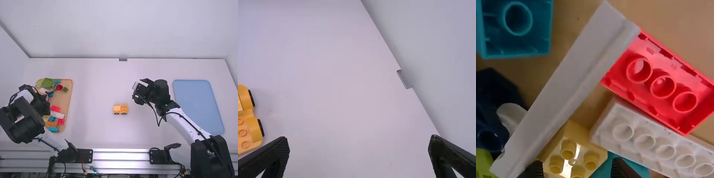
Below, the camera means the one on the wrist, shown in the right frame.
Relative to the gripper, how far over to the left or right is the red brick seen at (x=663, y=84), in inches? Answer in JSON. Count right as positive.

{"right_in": 1.8}

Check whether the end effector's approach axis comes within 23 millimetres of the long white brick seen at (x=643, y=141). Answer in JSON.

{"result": false}

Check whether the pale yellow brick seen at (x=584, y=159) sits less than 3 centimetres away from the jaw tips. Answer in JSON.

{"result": true}

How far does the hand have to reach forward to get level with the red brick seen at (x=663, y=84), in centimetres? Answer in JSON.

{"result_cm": 1.9}

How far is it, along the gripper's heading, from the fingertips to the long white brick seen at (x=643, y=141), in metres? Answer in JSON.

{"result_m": 0.017}

